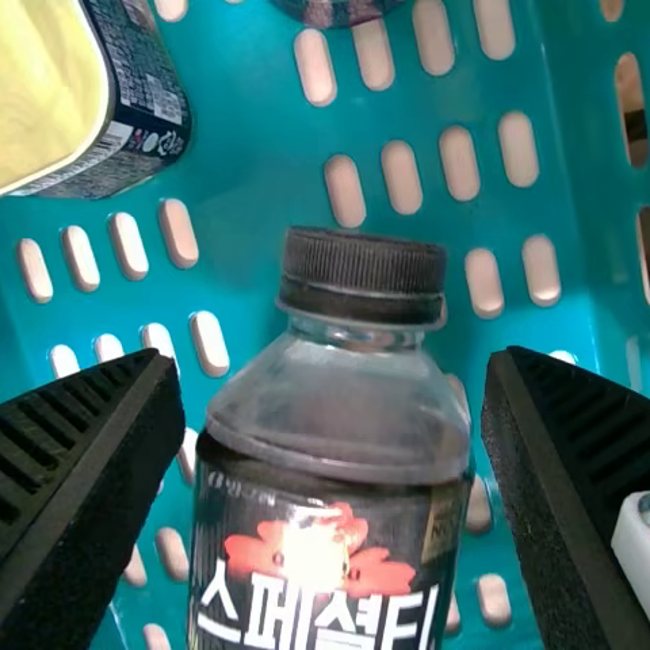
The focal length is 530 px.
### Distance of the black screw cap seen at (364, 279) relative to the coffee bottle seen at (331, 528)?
2.0 inches

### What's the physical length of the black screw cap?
1.5 inches

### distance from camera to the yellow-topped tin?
4.6 inches

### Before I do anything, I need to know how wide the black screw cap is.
0.7 inches

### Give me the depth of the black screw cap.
4.5 inches

